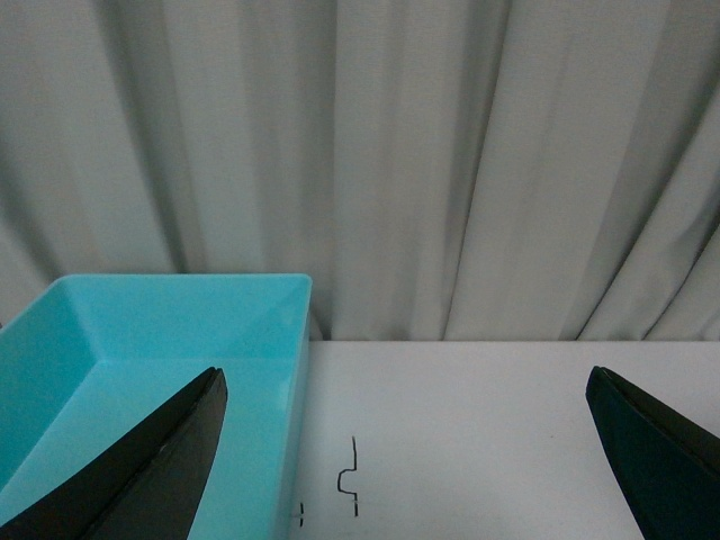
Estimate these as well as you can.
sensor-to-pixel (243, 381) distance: 17.7 inches
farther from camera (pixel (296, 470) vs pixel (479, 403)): Pixel (479, 403)
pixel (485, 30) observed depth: 13.2 inches
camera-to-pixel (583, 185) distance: 15.3 inches
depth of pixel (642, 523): 3.3 inches
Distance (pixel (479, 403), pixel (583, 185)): 8.8 inches
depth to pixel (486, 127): 14.5 inches
